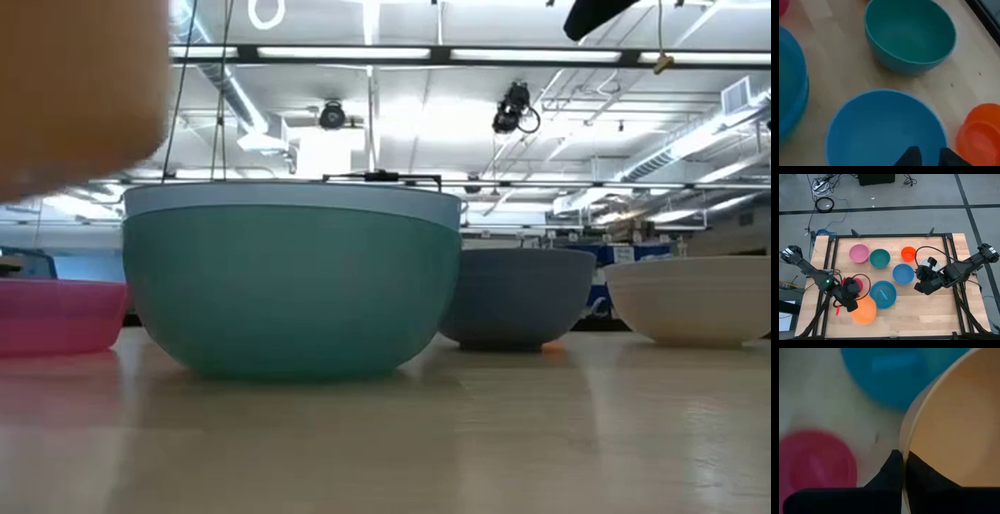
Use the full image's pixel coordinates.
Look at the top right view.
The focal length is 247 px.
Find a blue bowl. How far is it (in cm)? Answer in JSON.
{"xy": [882, 142], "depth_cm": 34.9}
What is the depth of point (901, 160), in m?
0.090
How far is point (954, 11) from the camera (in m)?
0.532
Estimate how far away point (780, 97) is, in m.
0.321
